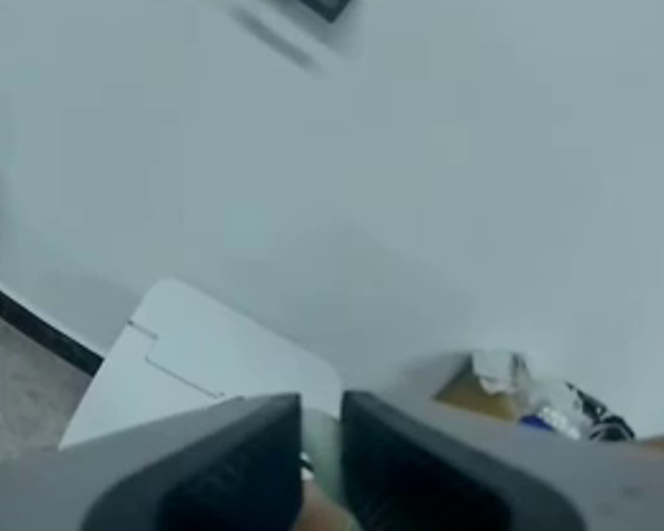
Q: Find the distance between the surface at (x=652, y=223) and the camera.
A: 29.8 in or so.
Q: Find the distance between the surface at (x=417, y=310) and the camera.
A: 33.5 in or so.
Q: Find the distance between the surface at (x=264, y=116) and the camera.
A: 25.1 in or so.
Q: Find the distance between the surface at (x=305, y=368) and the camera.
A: 28.5 in or so.
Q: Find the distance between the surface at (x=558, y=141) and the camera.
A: 26.3 in or so.
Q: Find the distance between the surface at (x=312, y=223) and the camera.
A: 29.2 in or so.
